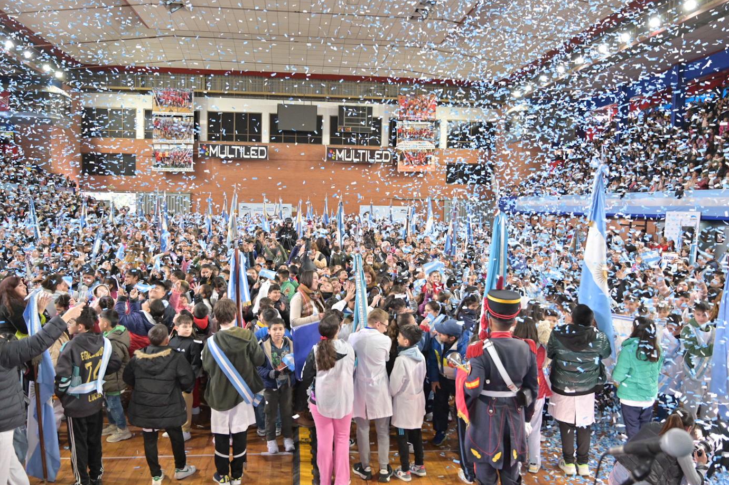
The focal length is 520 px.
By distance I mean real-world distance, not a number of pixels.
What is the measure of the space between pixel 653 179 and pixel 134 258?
40.9 ft

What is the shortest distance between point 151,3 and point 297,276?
11962 mm

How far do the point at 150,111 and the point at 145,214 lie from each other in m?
5.13

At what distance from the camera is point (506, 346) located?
10.2ft

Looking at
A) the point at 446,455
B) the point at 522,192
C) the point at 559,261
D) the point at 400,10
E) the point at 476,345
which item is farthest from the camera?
the point at 522,192

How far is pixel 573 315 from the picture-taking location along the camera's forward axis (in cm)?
430

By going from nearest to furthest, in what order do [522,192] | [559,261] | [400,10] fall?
1. [559,261]
2. [400,10]
3. [522,192]

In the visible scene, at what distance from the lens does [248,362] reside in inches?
165

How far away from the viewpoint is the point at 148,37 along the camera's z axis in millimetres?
18579

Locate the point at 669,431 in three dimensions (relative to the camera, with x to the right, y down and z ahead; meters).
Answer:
(0.64, 0.40, 1.12)

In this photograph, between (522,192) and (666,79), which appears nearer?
(666,79)

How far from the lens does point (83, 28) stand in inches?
687

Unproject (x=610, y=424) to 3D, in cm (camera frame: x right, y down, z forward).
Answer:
(256, 189, 548)

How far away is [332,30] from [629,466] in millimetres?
16657

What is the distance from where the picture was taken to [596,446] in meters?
5.04

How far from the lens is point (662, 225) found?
1437 cm

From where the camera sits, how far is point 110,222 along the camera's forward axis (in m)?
17.1

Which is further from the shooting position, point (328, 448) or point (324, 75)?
point (324, 75)

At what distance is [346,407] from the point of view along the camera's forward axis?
407 cm

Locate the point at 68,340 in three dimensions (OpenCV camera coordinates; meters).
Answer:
(-2.67, 0.88, 4.68)

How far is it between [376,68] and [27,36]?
1297 cm

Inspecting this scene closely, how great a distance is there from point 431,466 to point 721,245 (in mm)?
11507

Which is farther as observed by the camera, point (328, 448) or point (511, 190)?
point (511, 190)
